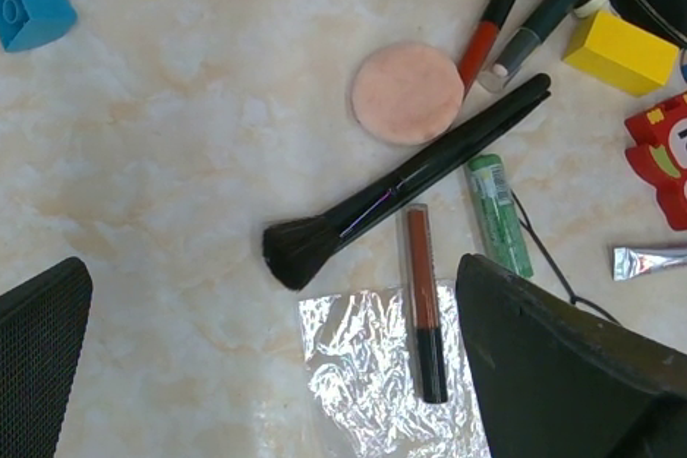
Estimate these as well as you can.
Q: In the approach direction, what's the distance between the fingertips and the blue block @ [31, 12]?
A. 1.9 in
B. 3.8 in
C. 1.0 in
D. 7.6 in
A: D
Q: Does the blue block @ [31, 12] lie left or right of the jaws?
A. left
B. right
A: A
